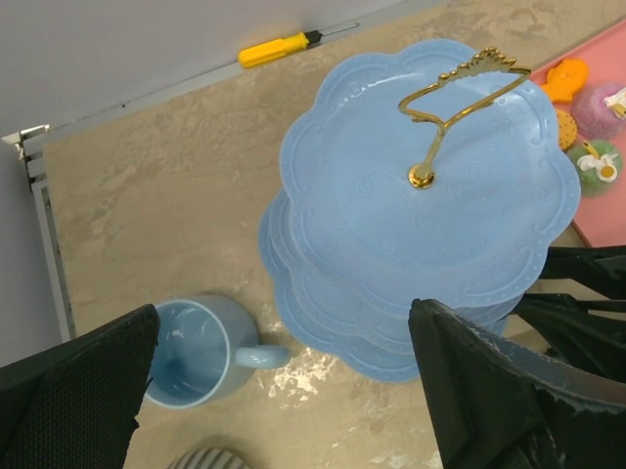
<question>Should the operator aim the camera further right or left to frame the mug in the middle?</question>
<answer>Left</answer>
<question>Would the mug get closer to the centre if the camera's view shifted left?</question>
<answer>Yes</answer>
